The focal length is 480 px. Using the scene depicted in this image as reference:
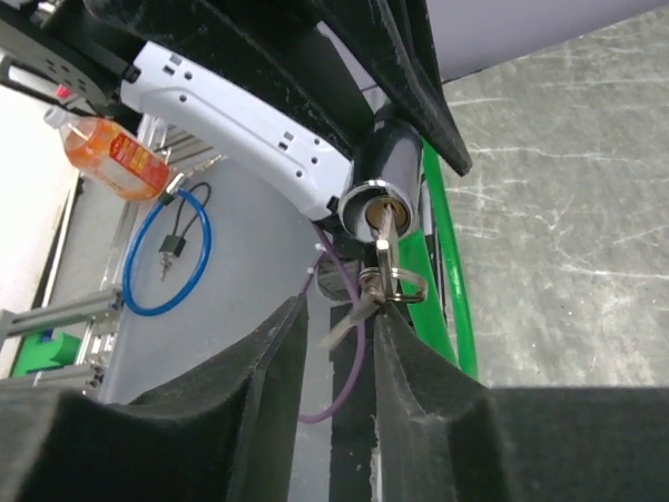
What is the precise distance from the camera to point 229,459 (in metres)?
0.06

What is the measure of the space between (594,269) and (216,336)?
45.5 centimetres

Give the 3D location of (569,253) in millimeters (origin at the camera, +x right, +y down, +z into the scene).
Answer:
(230, 2, 461)

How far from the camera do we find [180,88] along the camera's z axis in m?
0.38

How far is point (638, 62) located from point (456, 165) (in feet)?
1.62

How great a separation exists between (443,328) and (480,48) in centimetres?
56.6

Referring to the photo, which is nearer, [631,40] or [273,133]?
[273,133]

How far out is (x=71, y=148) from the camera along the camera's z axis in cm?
76.2

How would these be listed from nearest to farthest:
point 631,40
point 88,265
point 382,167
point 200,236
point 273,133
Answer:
point 382,167 → point 273,133 → point 631,40 → point 200,236 → point 88,265

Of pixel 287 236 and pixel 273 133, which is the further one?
pixel 287 236

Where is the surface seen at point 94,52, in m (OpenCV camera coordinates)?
(-0.174, -0.144, 0.354)

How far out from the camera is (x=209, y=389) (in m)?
0.08

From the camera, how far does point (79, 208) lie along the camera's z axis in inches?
110.01

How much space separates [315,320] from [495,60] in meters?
0.43

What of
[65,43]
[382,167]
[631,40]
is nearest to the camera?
[382,167]

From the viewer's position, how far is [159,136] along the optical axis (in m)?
0.98

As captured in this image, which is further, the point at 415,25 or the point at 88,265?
the point at 88,265

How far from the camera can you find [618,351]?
40.1 cm

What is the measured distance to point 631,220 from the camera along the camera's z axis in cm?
44.5

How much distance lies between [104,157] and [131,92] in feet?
1.44

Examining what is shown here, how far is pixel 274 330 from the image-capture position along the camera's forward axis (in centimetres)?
11.2

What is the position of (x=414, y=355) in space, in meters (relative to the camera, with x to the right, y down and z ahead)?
(0.016, 0.020, 0.094)

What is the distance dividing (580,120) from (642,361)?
10.74 inches
